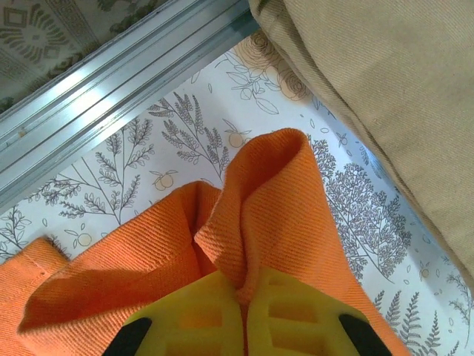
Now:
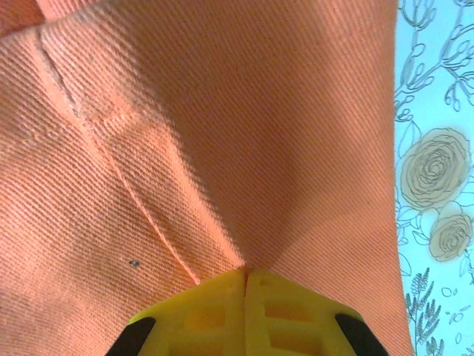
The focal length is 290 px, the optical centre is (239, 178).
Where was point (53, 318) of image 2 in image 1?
out of view
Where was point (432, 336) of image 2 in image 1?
out of view
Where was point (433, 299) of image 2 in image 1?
out of view
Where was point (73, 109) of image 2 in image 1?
out of view
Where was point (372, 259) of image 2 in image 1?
out of view
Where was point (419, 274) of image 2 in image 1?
out of view
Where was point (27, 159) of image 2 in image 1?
out of view
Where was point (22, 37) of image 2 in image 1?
out of view
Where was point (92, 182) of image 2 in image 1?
out of view
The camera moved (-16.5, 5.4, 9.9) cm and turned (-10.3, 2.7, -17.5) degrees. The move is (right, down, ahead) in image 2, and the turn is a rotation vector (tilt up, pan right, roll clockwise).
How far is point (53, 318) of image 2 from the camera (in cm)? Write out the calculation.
Same point in image 1: out of view, so can't triangulate
Estimated depth: about 9.4 cm
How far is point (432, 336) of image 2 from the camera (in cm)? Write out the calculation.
Same point in image 1: out of view, so can't triangulate
Estimated depth: about 16.5 cm
